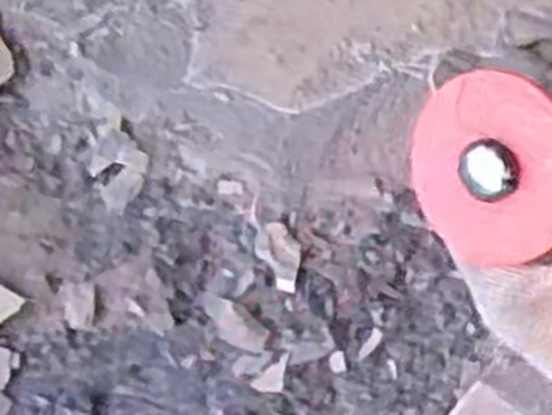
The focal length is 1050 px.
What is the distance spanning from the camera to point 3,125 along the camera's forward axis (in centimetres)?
55.2

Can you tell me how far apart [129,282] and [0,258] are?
6.4cm

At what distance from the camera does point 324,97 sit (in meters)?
0.54

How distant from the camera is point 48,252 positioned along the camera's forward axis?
0.52 meters

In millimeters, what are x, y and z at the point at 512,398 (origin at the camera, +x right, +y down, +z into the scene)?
(107, 87, 471)

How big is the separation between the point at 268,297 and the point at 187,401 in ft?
0.20

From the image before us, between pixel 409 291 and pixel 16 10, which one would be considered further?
pixel 16 10

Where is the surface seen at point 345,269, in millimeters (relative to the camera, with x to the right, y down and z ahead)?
(34, 30, 510)

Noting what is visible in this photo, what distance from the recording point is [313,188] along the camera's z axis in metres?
0.53

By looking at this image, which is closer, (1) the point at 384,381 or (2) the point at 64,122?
(1) the point at 384,381

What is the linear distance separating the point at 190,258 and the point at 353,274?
8.1cm

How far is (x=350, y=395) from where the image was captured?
19.28 inches

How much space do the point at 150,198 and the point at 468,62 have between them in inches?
6.98

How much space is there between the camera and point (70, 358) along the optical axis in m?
0.51

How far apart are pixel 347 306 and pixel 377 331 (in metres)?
0.02

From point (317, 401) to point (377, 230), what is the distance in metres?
0.09

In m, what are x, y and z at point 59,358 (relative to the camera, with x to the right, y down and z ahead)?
(-0.101, 0.071, 0.505)

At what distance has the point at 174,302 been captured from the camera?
1.683 ft

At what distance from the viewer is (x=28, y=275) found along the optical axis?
1.701ft

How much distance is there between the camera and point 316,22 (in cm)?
55.4
